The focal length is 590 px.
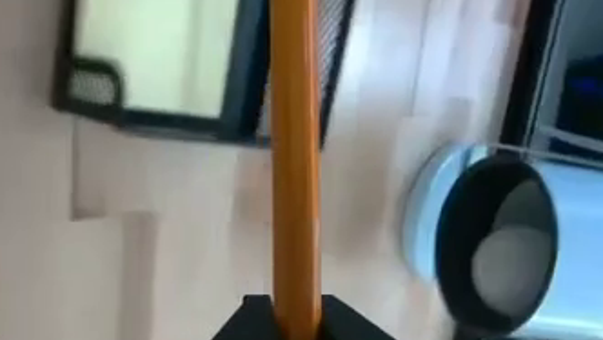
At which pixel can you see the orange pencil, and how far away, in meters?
(293,119), 0.094 meters

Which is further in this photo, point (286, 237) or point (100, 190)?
point (100, 190)

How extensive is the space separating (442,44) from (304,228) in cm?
33.7

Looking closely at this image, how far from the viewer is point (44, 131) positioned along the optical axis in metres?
0.22

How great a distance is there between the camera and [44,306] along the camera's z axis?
0.24m

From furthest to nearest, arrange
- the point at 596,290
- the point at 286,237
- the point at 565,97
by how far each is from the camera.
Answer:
the point at 565,97 > the point at 596,290 > the point at 286,237

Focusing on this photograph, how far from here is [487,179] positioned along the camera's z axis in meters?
0.38

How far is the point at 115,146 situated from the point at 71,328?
0.08m

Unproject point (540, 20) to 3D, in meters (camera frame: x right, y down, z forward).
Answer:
(0.177, -0.110, 0.472)

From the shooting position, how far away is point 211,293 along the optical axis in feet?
0.99

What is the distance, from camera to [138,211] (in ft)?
0.85

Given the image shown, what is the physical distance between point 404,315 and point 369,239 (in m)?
0.09

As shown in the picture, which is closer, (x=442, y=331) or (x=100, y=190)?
(x=100, y=190)

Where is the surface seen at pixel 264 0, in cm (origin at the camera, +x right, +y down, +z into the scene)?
(-1.8, -7.7, 27.9)

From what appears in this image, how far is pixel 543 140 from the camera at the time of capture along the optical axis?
495 mm

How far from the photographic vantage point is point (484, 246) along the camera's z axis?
1.228ft

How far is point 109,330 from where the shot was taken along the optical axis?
26.1 cm

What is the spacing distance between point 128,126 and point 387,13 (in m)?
0.18
